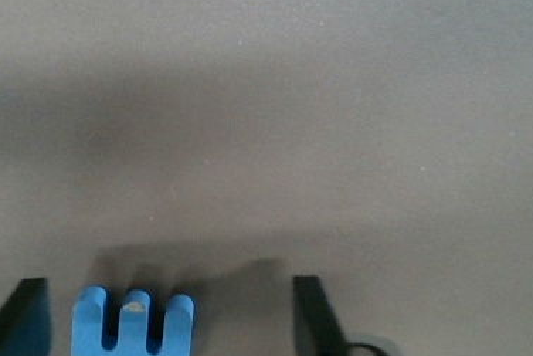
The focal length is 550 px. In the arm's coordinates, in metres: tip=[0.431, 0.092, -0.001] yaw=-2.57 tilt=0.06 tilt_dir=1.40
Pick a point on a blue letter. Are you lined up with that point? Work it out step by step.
Blue letter: at (132, 331)
Going straight down, the gripper lands at: (170, 294)
Gap right in the picture: about -0.011 m
Gap up in the picture: about -0.010 m
Picture right, in the arm's axes = (cos(yaw), sin(yaw)) = (cos(-2.57), sin(-2.57)) = (-0.841, -0.541)
Picture up, in the arm's axes = (-sin(yaw), cos(yaw)) = (0.541, -0.841)
Move = gap right * picture right + gap up * picture up = -0.011 * (-0.841, -0.541) + (-0.010) * (0.541, -0.841) = (0.004, 0.014) m
Goal = tip + move = (0.431, 0.092) + (0.004, 0.014) = (0.435, 0.106) m
Length of the move = sqrt(0.004^2 + 0.014^2) = 0.015 m
Lined up (within 0.02 m)? 0.015 < 0.02, so yes
